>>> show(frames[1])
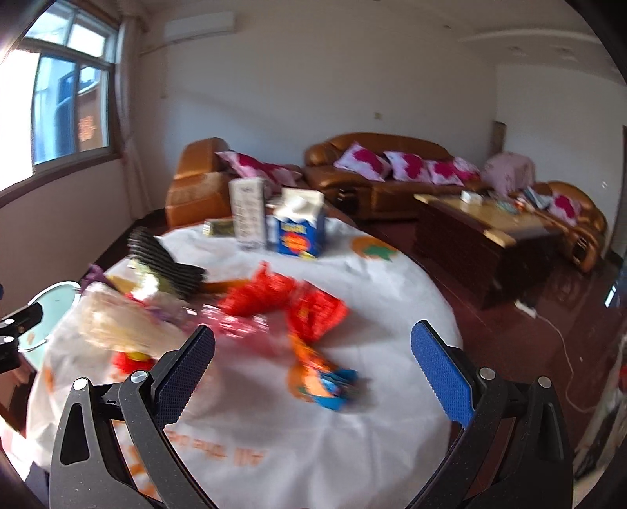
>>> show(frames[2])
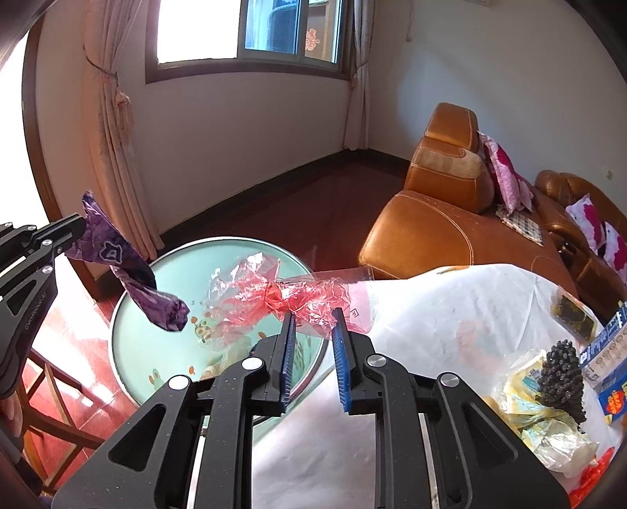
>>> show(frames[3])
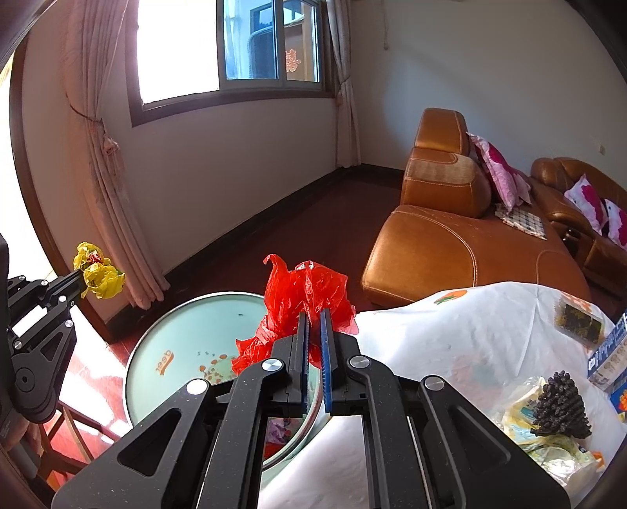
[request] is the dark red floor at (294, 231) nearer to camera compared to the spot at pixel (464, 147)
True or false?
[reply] false
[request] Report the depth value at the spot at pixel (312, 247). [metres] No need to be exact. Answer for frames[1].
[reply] I'd say 0.4 m.
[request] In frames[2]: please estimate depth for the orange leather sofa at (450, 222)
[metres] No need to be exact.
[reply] Roughly 0.8 m.
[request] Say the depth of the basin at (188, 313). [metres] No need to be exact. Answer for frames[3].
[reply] 0.3 m or so.
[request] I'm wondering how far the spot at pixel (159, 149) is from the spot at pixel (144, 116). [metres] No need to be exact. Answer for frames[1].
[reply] It's about 0.5 m.
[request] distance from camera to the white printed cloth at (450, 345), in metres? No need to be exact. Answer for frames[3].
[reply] It's about 0.2 m away.
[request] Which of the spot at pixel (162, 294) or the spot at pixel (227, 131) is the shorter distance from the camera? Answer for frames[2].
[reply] The spot at pixel (162, 294), I think.
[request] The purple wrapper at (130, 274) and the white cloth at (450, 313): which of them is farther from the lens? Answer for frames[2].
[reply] I'd go with the white cloth.
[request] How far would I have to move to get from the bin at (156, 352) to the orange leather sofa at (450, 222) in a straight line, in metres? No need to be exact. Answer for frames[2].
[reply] 0.9 m
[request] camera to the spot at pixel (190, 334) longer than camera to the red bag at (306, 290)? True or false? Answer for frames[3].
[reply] true
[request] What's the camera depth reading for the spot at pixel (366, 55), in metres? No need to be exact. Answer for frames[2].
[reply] The depth is 1.6 m.
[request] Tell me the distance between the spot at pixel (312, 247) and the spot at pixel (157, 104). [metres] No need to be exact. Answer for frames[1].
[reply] It's about 2.8 m.
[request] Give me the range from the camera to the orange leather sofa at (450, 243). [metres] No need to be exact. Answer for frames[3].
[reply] 0.7 m, roughly.
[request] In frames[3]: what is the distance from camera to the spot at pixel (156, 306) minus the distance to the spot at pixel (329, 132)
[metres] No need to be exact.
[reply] Something like -1.0 m.
